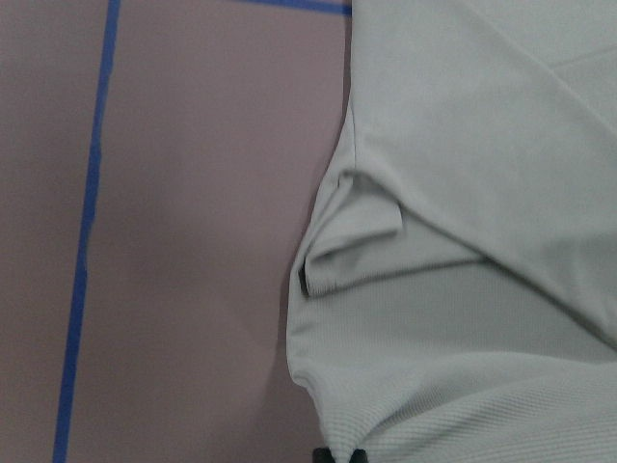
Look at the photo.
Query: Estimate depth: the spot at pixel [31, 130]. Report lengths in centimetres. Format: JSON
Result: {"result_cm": 35.5}
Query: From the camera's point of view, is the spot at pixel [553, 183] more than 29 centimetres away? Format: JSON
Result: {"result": true}
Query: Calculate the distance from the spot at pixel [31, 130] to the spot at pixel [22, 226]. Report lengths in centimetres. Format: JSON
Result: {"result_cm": 7.6}
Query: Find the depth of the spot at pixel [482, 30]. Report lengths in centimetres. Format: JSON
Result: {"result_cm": 39.2}
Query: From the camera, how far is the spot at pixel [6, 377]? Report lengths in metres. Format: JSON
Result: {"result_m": 0.338}
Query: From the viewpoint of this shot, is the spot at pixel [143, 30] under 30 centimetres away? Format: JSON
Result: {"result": false}
